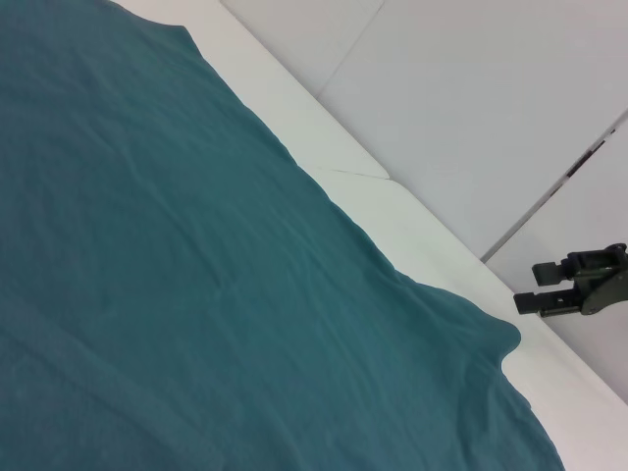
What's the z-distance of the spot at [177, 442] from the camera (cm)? 26.6 centimeters
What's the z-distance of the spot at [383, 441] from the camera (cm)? 36.6 centimeters
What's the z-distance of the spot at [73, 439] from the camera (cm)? 23.5 centimeters
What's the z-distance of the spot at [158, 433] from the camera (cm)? 26.3 centimeters
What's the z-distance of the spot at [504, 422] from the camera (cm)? 46.9 centimeters
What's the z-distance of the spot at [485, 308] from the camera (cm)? 69.8 centimeters
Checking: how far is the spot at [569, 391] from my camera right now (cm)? 65.7 centimeters
